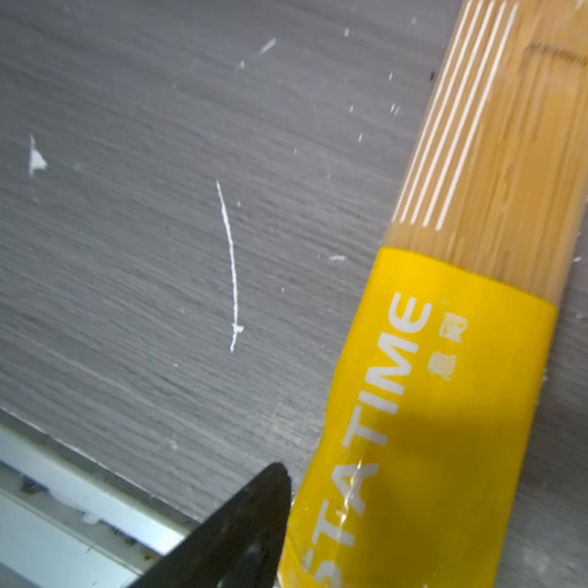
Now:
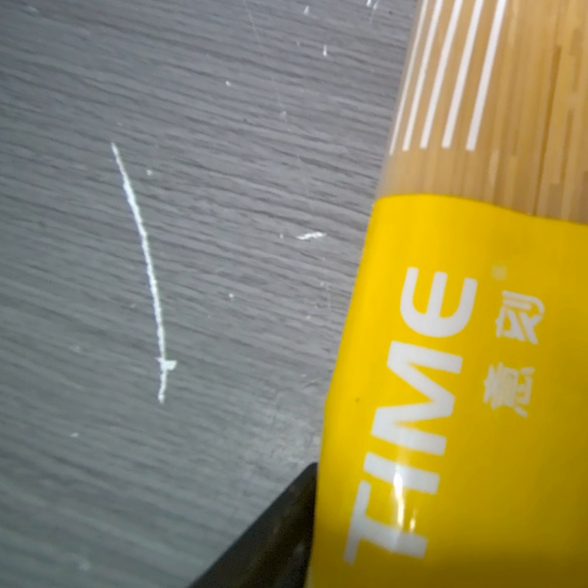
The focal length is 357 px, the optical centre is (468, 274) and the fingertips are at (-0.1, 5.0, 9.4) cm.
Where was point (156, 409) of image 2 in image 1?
[228, 356]
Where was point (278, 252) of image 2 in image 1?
[315, 266]
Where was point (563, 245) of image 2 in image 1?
[484, 292]
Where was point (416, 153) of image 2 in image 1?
[407, 226]
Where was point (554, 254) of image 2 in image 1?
[478, 296]
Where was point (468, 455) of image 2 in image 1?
[415, 397]
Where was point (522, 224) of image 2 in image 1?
[462, 277]
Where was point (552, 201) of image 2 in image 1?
[482, 266]
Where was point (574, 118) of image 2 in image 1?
[502, 219]
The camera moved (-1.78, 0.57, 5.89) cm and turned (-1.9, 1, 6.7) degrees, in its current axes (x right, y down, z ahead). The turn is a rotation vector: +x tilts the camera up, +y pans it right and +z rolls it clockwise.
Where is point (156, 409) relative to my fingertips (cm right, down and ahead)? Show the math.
In image 1: (228, 356)
Lens distortion: small
Corrected for the turn = (228, 356) rotated by (1.9, -1, -6.7) degrees = (232, 372)
Parallax in x = 232 - 156 = 76 px
Pixels from centre = 232 - 468 = -236 px
Depth = (focal length · move right - pixels from centre · move ahead) / parallax = (357 · (-1.78) - (-236) · 5.89) / 76 = (-635.46 - (-1390.04)) / 76 = 754.58 / 76 = 9.9 cm
Right of the camera ≈ -8.7 cm
Down from the camera ≈ 3.5 cm
Offset = (right, down, depth) - fingertips = (-8.7, 3.5, 9.9) - (-0.1, 5.0, 9.4) = (-8.6, -1.5, 0.5) cm
Is that point where the fingertips would close? no
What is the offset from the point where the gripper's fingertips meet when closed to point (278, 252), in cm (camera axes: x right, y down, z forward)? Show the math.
In image 1: (315, 266)
Lens distortion: small
Corrected for the turn = (315, 266) rotated by (1.9, -1, -6.7) degrees = (307, 272)
Parallax in x = 307 - 278 = 29 px
Pixels from centre = 307 - 468 = -161 px
Depth = (focal length · move right - pixels from centre · move ahead) / parallax = (357 · (-1.78) - (-161) · 5.89) / 29 = (-635.46 - (-948.29)) / 29 = 312.83 / 29 = 10.8 cm
Right of the camera = (x - centre x) · depth / focal length = (278 - 468) · 10.8 / 357 = -5.7 cm
Down from the camera = (y - centre y) · depth / focal length = (252 - 274) · 10.8 / 357 = -0.7 cm
Offset = (right, down, depth) - fingertips = (-5.7, -0.7, 10.8) - (-0.1, 5.0, 9.4) = (-5.6, -5.7, 1.4) cm
Is that point where the fingertips would close? no
